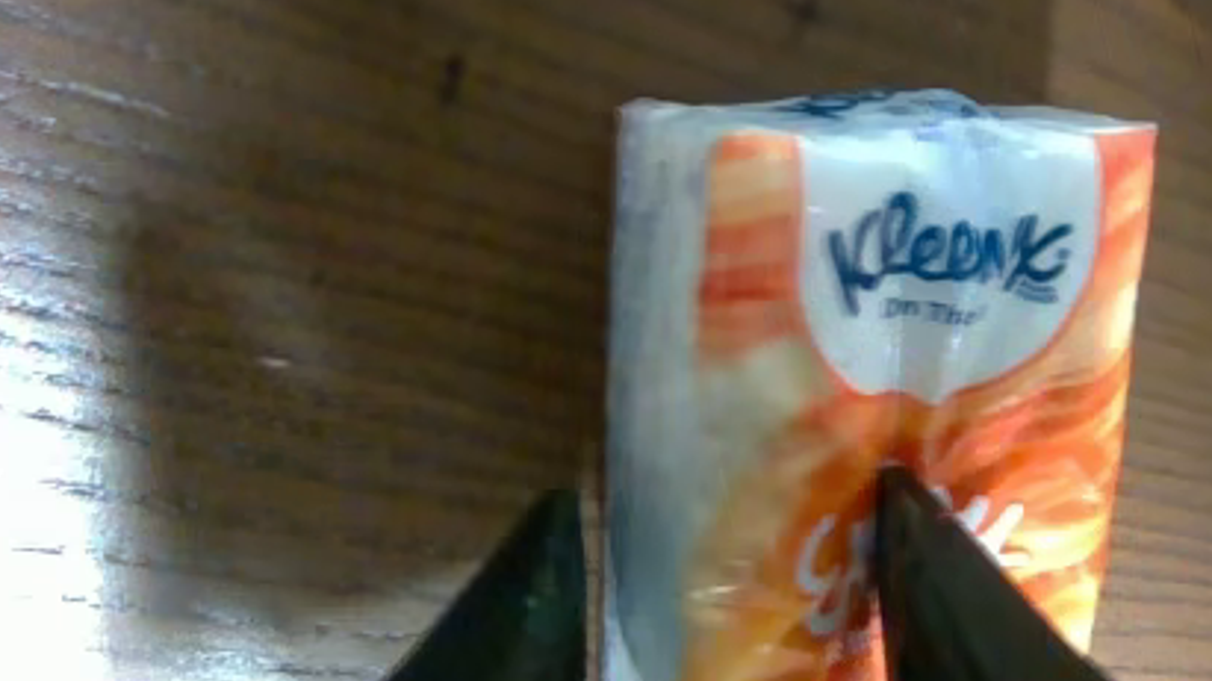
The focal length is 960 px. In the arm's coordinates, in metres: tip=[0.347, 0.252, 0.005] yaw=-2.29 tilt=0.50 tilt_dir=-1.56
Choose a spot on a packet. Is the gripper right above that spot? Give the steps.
Packet: pixel (877, 252)
Where the gripper would land: (705, 565)
Error right in the picture: about 0.011 m
Error up in the picture: about 0.032 m
Picture right, in the arm's axes = (cos(yaw), sin(yaw)) = (cos(-2.29), sin(-2.29)) = (-0.659, -0.752)
Picture up, in the arm's axes = (-sin(yaw), cos(yaw)) = (0.752, -0.659)
Move = error right * picture right + error up * picture up = 0.011 * (-0.659, -0.752) + 0.032 * (0.752, -0.659) = (0.017, -0.029) m
New position = tip + move = (0.347, 0.252) + (0.017, -0.029) = (0.364, 0.223) m
Length of the move = sqrt(0.017^2 + (-0.029)^2) = 0.034 m
Lined up (within 0.02 m)? 0.034 >= 0.02, so no
